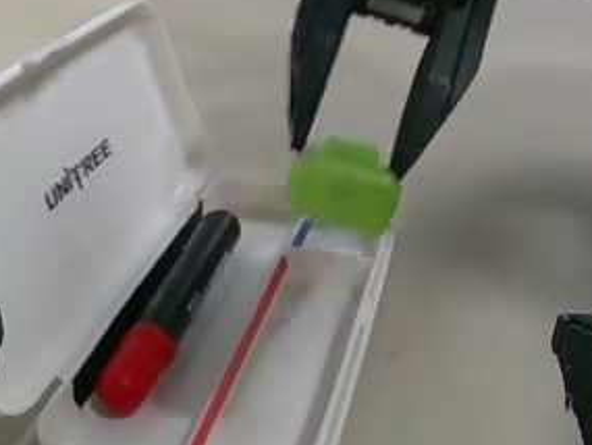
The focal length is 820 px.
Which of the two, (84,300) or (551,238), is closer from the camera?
(84,300)

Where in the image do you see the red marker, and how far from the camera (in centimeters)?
(165, 308), 25.0 centimeters

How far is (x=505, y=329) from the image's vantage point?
10.99 inches

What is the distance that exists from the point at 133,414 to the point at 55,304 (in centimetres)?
3.9

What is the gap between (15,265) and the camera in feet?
0.700

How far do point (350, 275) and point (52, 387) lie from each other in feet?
0.367

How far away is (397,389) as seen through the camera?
25.0 centimetres

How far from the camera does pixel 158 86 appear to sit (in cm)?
30.8

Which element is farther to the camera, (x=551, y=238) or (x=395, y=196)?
(x=551, y=238)

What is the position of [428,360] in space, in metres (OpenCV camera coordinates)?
(0.042, 0.044, 0.264)

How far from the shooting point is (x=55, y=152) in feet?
0.785

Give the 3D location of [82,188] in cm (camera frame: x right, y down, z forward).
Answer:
(-6.6, -1.0, 25.0)

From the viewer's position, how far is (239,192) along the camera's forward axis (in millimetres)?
349

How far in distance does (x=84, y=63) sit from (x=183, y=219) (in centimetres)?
7.0

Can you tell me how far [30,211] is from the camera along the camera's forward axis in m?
0.224

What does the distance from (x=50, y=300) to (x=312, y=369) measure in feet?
0.270

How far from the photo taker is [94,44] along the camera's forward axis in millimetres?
269
